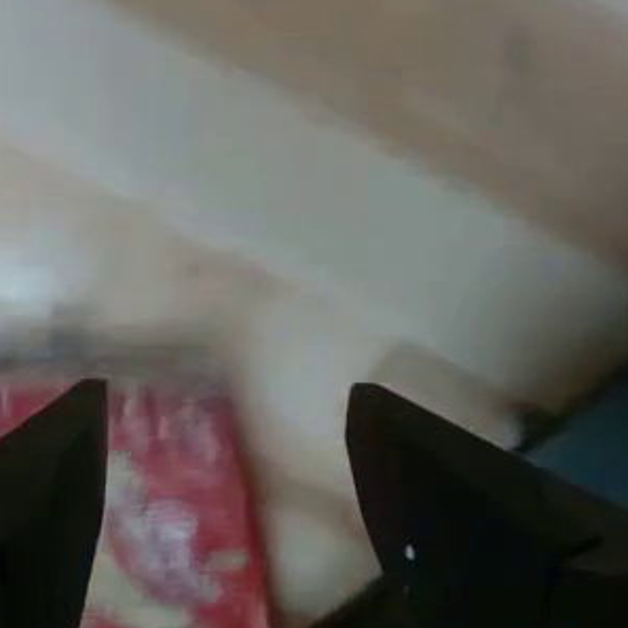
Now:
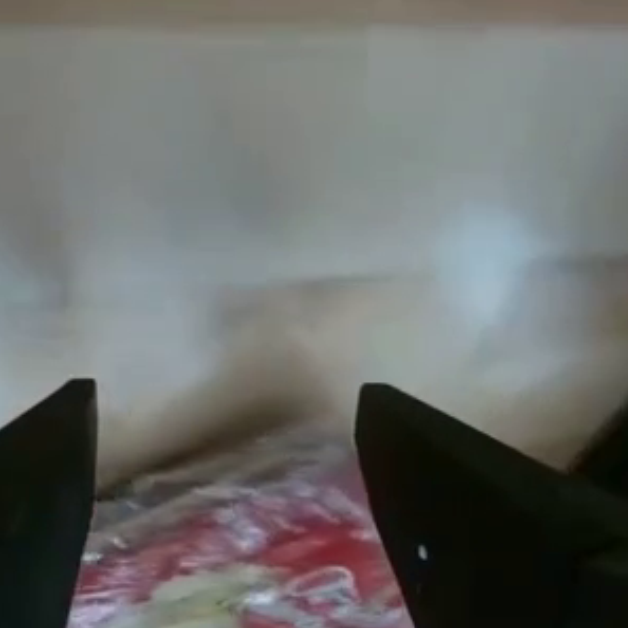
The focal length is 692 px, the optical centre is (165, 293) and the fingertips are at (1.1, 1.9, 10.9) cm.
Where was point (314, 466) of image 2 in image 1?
[201, 393]
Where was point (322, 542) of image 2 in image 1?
[190, 474]
